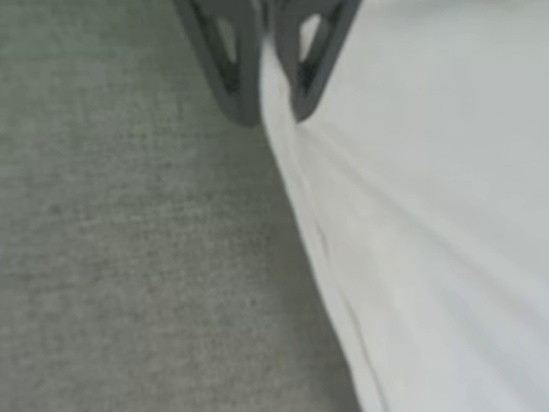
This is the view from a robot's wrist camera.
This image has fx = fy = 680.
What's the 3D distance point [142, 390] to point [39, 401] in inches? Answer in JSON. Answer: {"estimate_in": 0.7}
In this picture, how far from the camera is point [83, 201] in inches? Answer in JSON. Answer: {"estimate_in": 4.9}
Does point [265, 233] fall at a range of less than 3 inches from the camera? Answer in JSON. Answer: {"estimate": false}
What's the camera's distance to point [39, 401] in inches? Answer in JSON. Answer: {"estimate_in": 4.9}
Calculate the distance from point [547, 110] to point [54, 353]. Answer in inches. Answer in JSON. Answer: {"estimate_in": 4.4}
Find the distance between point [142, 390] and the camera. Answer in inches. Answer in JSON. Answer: {"estimate_in": 5.1}
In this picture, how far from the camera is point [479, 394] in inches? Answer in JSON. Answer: {"estimate_in": 5.5}
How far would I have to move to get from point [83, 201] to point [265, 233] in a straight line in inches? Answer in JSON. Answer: {"estimate_in": 1.4}
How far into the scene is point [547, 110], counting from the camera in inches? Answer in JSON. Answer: {"estimate_in": 5.7}
